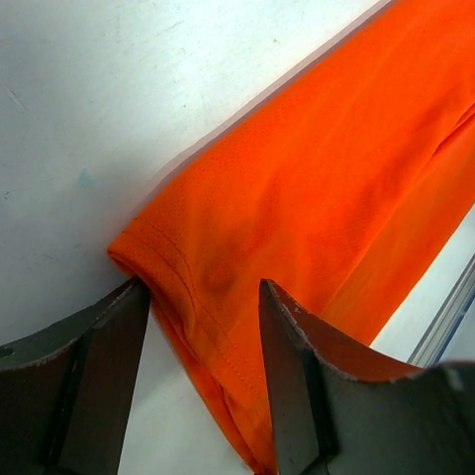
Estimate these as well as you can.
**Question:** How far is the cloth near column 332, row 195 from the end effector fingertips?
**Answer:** 103 millimeters

